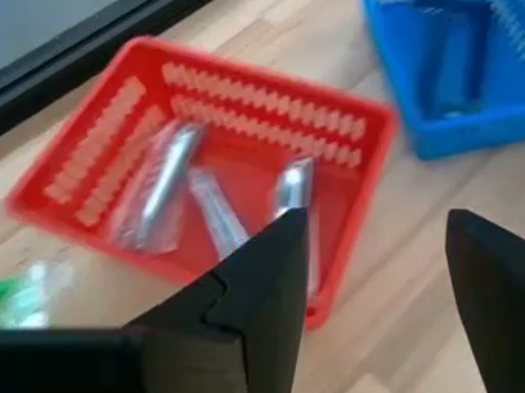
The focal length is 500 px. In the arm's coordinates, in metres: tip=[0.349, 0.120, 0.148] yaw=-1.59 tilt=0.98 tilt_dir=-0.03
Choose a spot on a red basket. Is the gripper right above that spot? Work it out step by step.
Red basket: at (101, 152)
Going straight down, the gripper lands at: (351, 382)
Offset right in the image ≈ -0.132 m
Offset up in the image ≈ 0.104 m
Image right, in the arm's axes = (cos(yaw), sin(yaw)) = (cos(-1.59), sin(-1.59)) = (-0.019, -1.000)
Image up, in the arm's axes = (-sin(yaw), cos(yaw)) = (1.000, -0.019)
Move = offset right × image right + offset up × image up = -0.132 × (-0.019, -1.000) + 0.104 × (1.000, -0.019) = (0.107, 0.130) m
Goal = tip + move = (0.349, 0.120) + (0.107, 0.130) = (0.456, 0.250) m
Length of the move = √(0.107² + 0.130²) = 0.168 m
Lined up (within 0.02 m)? 0.168 ≥ 0.02, so no
